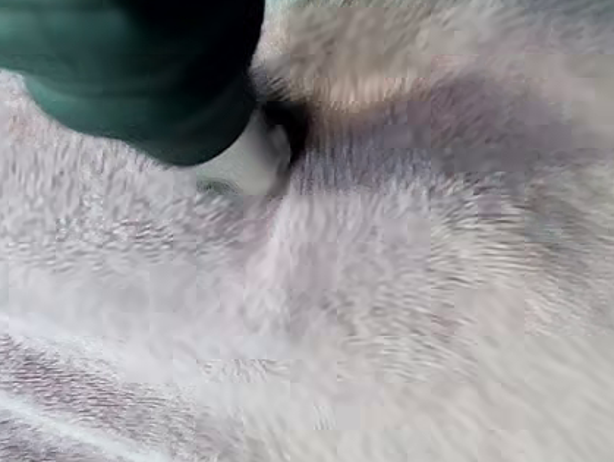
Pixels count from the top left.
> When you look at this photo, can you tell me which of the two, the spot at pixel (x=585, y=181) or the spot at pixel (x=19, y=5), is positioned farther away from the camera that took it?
The spot at pixel (x=585, y=181).
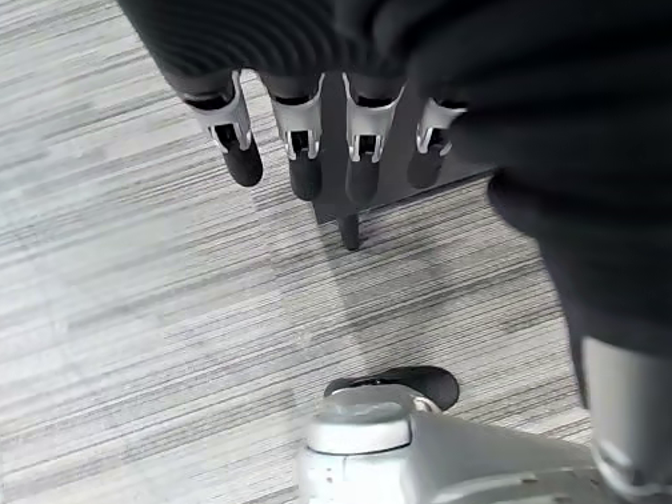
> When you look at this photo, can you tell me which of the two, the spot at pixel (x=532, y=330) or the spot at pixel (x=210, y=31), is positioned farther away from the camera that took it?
The spot at pixel (x=532, y=330).
